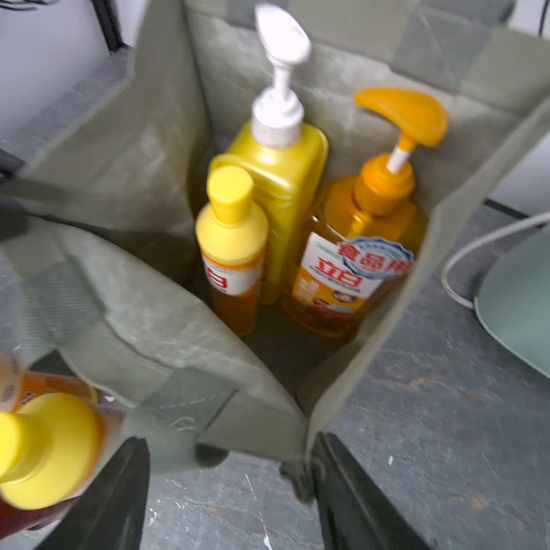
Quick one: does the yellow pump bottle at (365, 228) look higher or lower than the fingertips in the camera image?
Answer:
The yellow pump bottle at (365, 228) is higher in the camera image.
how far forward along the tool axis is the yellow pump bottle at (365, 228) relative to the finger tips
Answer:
0.154 meters more.
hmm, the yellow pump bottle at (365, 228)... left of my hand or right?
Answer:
Pretty sure it's right.
